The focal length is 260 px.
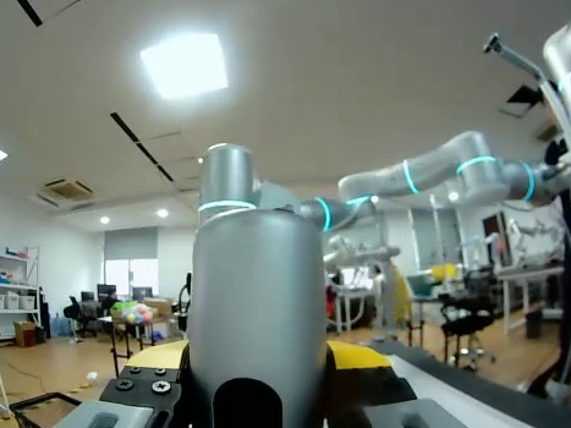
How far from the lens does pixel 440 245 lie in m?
4.168

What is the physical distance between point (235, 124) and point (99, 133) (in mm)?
1510

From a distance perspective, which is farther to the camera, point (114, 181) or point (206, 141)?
point (114, 181)

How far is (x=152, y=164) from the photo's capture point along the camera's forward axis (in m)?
3.036

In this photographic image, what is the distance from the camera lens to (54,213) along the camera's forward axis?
3.576m

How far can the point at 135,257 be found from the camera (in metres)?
4.786

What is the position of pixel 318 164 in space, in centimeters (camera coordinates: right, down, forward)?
(48.1, -71.7, 368.8)

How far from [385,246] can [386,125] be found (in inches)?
62.31

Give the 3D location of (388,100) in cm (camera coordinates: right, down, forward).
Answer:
(108.4, -118.7, 238.0)

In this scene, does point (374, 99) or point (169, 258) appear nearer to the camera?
point (374, 99)

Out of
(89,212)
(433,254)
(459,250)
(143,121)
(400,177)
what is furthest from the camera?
(433,254)

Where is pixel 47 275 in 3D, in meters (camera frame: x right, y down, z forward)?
(-4.408, 1.064, 3.184)

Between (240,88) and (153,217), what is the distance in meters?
3.617

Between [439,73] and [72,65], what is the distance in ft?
10.509

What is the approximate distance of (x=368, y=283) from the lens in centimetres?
434.7

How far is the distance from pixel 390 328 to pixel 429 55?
8.104 feet

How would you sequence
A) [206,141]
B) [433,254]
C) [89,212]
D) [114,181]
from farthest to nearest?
[433,254] → [89,212] → [114,181] → [206,141]

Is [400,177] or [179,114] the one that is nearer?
[400,177]

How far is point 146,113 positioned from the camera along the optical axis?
2.116m

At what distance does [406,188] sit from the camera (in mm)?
683

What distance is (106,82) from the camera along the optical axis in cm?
158.4

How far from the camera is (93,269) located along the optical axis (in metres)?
4.466

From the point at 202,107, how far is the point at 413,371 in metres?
2.495
